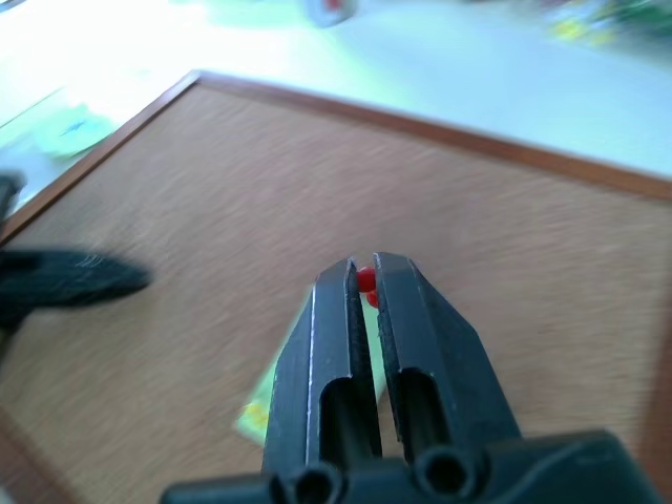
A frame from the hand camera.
Prompt: The tiny red-headed pushpin at (366,281) or the surface at (469,170): which one is farther away from the camera?
Response: Given the tiny red-headed pushpin at (366,281) and the surface at (469,170), the farther one from the lens is the surface at (469,170).

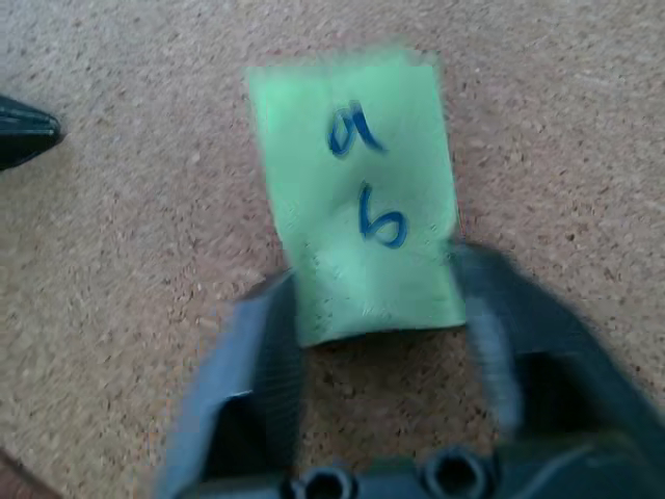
Prompt: The surface at (216,184) or the green note at (357,186): which one is farther away from the camera?
Response: Given the surface at (216,184) and the green note at (357,186), the farther one from the lens is the surface at (216,184).

